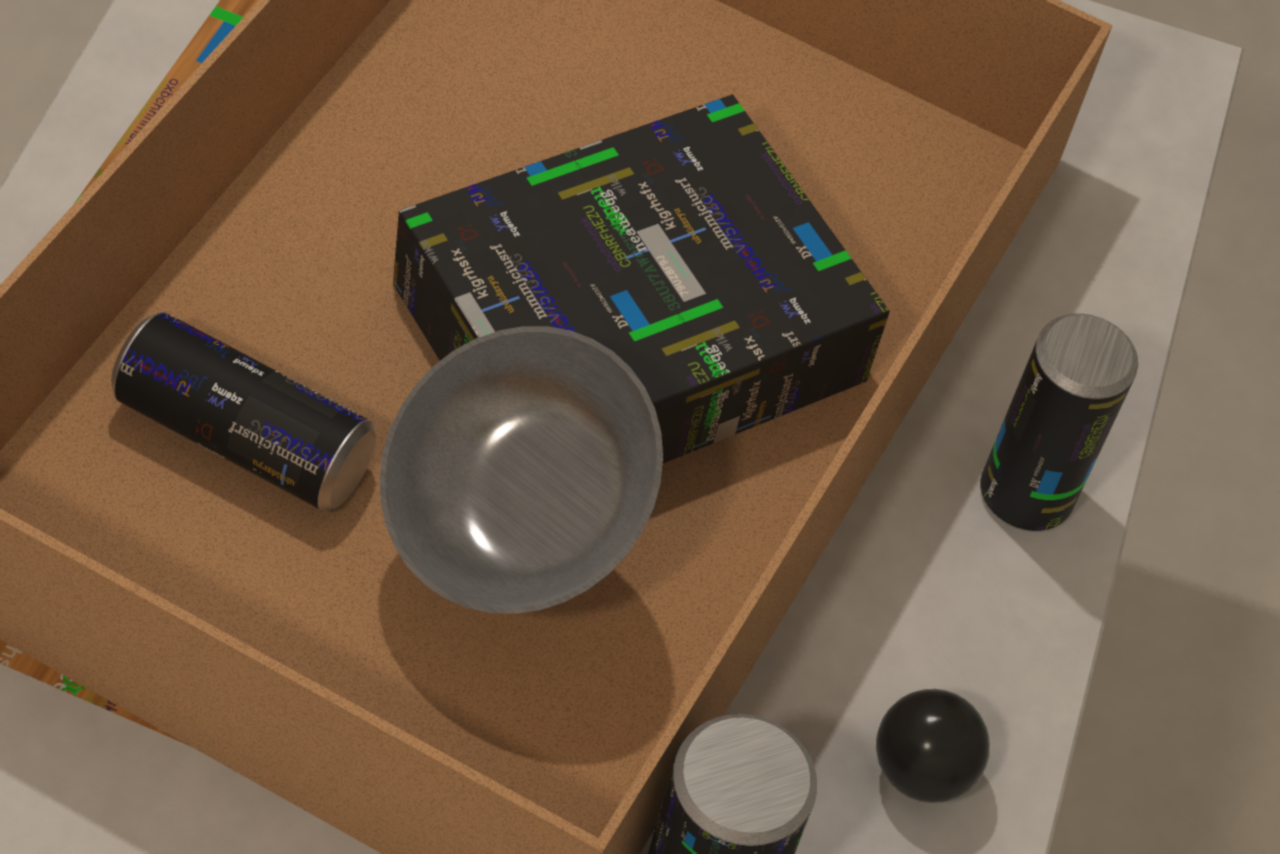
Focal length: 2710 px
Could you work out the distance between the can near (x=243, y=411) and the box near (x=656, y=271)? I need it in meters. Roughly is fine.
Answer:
approx. 0.2 metres
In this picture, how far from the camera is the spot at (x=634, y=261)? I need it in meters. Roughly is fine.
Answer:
approx. 1.4 metres
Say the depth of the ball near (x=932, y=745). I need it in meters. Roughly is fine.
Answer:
approx. 1.3 metres
